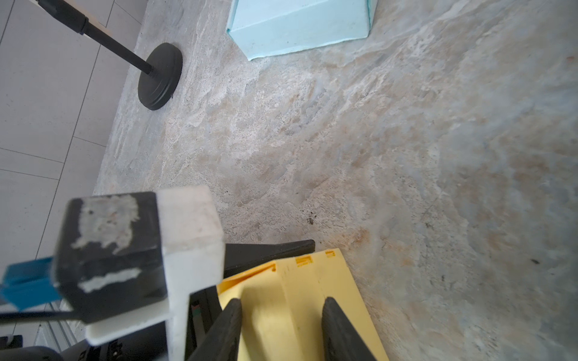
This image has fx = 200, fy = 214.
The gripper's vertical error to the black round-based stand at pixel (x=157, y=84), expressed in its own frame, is 9 centimetres up.
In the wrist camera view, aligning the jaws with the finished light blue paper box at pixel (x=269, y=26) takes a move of 1 centimetre left and 14 centimetres up.
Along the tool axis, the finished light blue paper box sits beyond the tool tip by 20 centimetres.
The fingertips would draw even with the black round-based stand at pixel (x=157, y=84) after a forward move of 33 centimetres.
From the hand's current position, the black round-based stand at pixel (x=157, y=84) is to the left.
